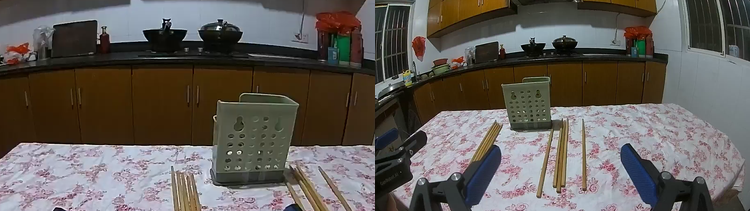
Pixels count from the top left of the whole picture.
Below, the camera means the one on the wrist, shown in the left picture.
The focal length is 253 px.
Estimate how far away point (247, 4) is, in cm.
186.3
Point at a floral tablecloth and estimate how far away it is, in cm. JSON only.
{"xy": [104, 209], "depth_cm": 34.8}
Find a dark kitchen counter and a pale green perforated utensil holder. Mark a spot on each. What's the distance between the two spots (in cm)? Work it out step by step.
Dark kitchen counter: pixel (218, 56), depth ≈ 155.9 cm
Pale green perforated utensil holder: pixel (252, 145), depth ≈ 39.5 cm
Difference across the image ≈ 54.7 cm
Depth difference = 155.9 − 39.5 = 116.4 cm
Straight-line distance = √(difference across the image² + depth difference²) = √(54.7² + 116.4²) = 128.6 cm
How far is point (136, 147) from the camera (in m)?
0.563
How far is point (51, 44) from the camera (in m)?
1.915
